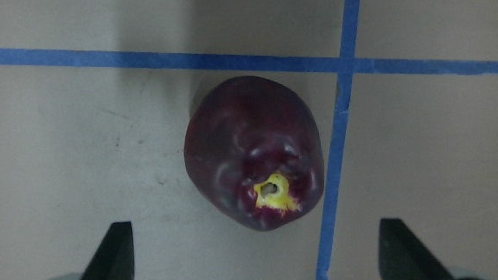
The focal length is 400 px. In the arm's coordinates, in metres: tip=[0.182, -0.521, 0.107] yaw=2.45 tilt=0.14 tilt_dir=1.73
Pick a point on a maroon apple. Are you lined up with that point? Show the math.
Maroon apple: at (253, 154)
Going straight down, the gripper lands at: (241, 192)
Gap right in the picture ≈ 0.006 m
Gap up in the picture ≈ 0.018 m
Picture right, in the arm's axes = (cos(yaw), sin(yaw)) = (cos(2.45), sin(2.45)) = (-0.770, 0.638)
Picture up, in the arm's axes = (-sin(yaw), cos(yaw)) = (-0.638, -0.770)
Move = gap right * picture right + gap up * picture up = 0.006 * (-0.770, 0.638) + 0.018 * (-0.638, -0.770) = (-0.016, -0.010) m
New position = tip + move = (0.182, -0.521) + (-0.016, -0.010) = (0.166, -0.531) m
Distance to move = sqrt((-0.016)^2 + (-0.010)^2) = 0.019 m
Lined up (within 0.02 m)? 0.019 < 0.02, so yes
